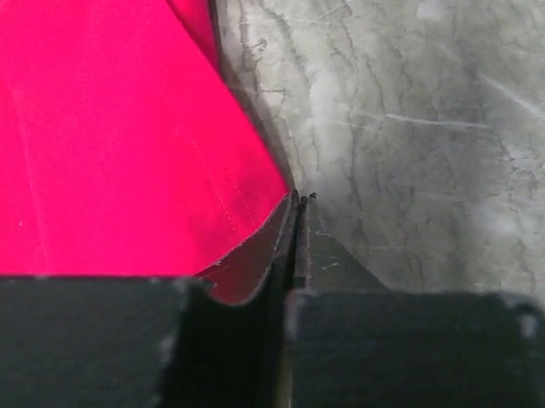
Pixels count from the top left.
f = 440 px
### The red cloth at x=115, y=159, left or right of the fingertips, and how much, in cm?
left by 7.7

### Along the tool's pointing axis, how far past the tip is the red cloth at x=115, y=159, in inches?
1.1

